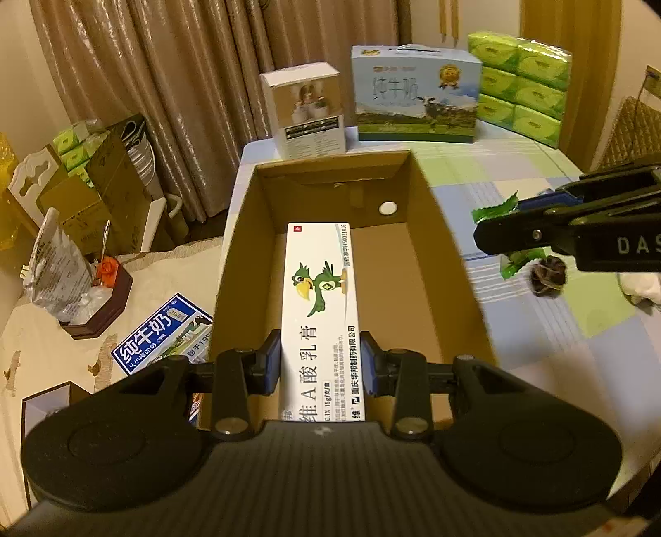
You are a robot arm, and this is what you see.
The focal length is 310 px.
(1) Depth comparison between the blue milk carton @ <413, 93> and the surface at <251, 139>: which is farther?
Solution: The surface at <251, 139>
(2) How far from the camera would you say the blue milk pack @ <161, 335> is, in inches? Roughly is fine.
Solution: Approximately 23 inches
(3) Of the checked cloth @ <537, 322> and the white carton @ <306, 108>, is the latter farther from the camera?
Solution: Yes
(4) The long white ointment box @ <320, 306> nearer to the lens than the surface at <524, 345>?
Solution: Yes
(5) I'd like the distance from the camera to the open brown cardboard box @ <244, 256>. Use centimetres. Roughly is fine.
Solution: Approximately 33 centimetres
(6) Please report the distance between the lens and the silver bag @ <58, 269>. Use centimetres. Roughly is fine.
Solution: Approximately 70 centimetres
